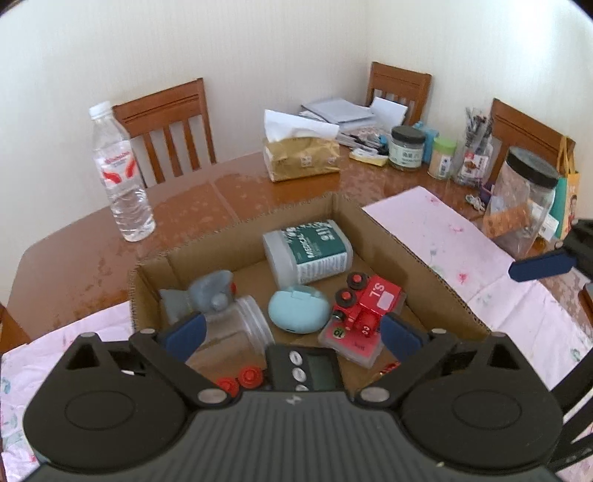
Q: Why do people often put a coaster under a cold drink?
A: It keeps moisture from the glass from marking the table.
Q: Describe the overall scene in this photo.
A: A wooden dining table with chairs around it holds an open cardboard box filled with small items such as containers and a red toy. Around the box are a bottle, a pack of tissues, jars and papers, and dark gripper parts reach in from the bottom of the view.
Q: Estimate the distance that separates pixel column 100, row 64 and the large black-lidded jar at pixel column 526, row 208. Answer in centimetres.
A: About 132.0 centimeters.
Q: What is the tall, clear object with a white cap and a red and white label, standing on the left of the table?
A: It is a plastic bottle.
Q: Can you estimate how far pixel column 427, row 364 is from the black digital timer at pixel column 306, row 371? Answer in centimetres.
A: About 14.1 centimeters.
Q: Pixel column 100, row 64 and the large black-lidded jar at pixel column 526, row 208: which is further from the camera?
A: Pixel column 100, row 64.
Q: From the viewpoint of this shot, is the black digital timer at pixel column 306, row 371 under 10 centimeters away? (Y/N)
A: N.
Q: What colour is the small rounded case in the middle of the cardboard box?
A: Light blue
